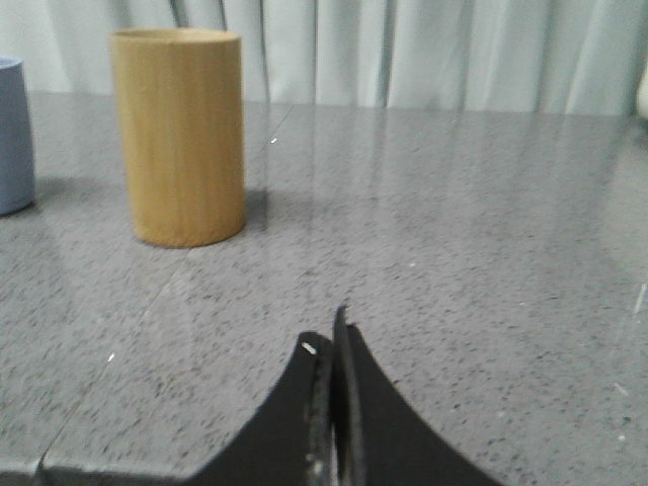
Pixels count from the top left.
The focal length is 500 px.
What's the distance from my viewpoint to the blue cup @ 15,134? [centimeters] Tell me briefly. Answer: The depth of the blue cup @ 15,134 is 36.2 centimeters.
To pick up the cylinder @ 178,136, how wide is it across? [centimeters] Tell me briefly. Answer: The cylinder @ 178,136 is roughly 7.7 centimeters across.
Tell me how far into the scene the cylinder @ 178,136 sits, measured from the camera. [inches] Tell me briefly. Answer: In this image, the depth of the cylinder @ 178,136 is roughly 12.0 inches.
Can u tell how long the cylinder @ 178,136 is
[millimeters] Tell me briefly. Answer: Physically, the cylinder @ 178,136 is about 153 millimeters in length.
